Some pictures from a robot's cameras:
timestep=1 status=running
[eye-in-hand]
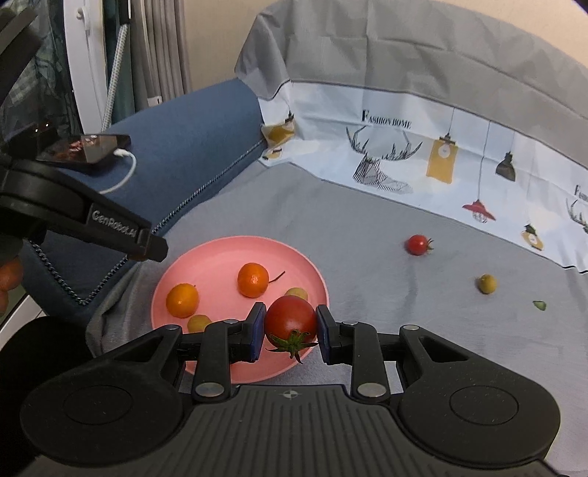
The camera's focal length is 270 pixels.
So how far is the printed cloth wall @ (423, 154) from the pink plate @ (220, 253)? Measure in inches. Approx. 19.1 inches.
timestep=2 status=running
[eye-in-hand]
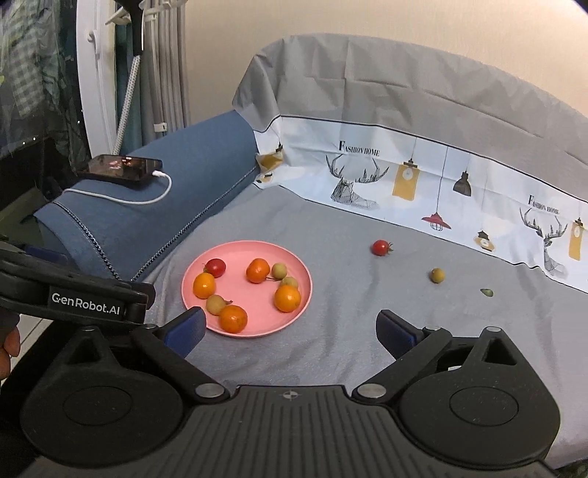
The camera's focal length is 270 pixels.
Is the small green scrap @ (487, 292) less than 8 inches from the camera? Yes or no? No.
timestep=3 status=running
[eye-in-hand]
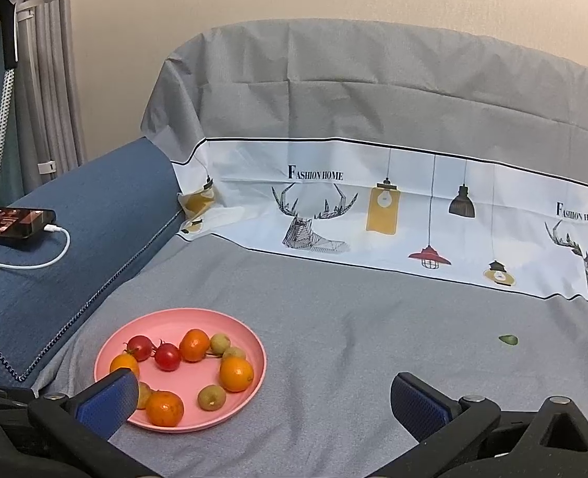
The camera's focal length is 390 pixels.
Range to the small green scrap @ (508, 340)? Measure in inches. Approx. 19.7 inches.
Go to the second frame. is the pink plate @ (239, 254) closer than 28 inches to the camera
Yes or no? Yes.
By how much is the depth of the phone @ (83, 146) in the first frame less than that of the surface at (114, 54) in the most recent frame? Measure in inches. 27.7 inches.
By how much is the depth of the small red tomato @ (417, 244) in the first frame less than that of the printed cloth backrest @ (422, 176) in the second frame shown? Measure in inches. 11.9 inches.
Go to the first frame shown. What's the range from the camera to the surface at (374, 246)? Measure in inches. Approx. 15.7 inches.
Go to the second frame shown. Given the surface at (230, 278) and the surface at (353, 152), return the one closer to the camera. The surface at (230, 278).
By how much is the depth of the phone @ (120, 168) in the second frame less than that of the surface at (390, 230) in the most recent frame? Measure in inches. 15.0 inches.
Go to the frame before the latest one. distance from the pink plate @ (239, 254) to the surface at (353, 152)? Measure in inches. Approx. 17.8 inches.
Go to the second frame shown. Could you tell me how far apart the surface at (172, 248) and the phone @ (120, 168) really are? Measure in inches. Approx. 6.9 inches.
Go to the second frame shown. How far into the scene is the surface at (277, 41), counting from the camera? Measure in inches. Approx. 25.6 inches.
